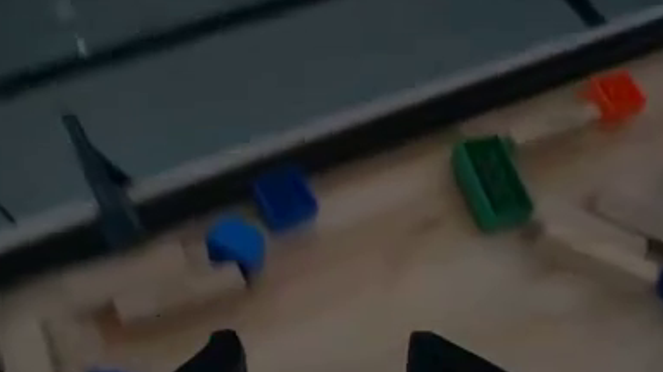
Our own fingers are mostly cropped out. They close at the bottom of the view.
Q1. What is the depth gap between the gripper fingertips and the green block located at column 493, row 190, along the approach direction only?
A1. About 269 millimetres.

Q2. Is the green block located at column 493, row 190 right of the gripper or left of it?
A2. Right.

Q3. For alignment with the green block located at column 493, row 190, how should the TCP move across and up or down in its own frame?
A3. Right: 130 millimetres / down: 24 millimetres.

